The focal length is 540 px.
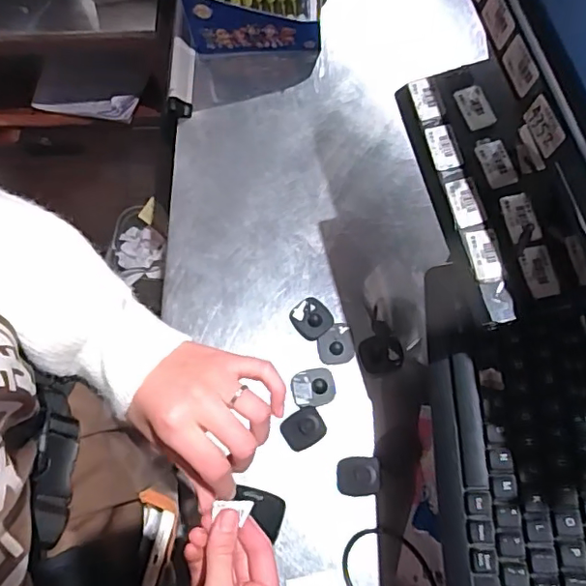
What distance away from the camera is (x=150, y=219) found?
126.7 cm

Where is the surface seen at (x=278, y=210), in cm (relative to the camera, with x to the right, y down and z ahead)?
(-1.7, -10.2, 67.1)

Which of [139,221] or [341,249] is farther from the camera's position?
[139,221]

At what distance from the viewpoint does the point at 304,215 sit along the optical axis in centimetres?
66.7

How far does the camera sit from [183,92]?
2.361 ft

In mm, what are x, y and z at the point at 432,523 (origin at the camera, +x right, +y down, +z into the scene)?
(134, 220, 517)

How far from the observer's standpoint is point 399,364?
601mm

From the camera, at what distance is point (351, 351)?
0.605 meters

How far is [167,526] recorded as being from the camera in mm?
424

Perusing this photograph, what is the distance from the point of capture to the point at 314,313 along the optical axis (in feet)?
2.011

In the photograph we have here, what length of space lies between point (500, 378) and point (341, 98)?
1.523 feet

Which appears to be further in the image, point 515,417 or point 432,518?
point 432,518

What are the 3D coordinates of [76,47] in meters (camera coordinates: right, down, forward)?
(-0.324, -0.368, 0.812)

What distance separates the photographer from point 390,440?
57.8 cm

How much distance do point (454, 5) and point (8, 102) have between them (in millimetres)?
741

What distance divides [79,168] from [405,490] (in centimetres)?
92.8

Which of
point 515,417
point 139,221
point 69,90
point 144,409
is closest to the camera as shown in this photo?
point 144,409

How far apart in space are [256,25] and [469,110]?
40.2 cm

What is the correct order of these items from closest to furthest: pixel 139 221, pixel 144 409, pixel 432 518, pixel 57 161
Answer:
1. pixel 144 409
2. pixel 432 518
3. pixel 57 161
4. pixel 139 221

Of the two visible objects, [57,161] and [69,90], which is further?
[57,161]

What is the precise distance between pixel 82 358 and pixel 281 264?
0.310m

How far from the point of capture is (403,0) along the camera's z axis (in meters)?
0.773

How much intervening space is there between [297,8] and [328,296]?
0.393 metres
